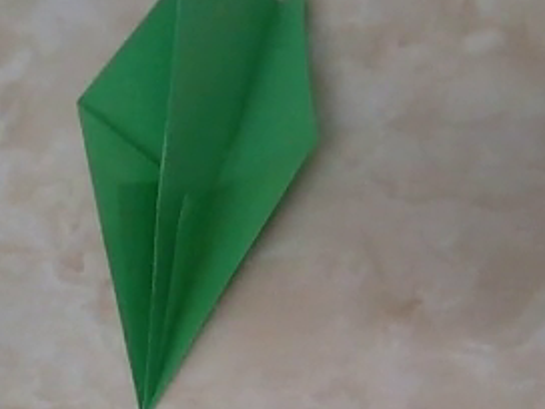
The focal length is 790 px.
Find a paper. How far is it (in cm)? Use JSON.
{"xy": [201, 125], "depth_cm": 33.8}
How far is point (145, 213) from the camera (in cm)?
34.0
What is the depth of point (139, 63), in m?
0.356
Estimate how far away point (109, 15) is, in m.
0.403
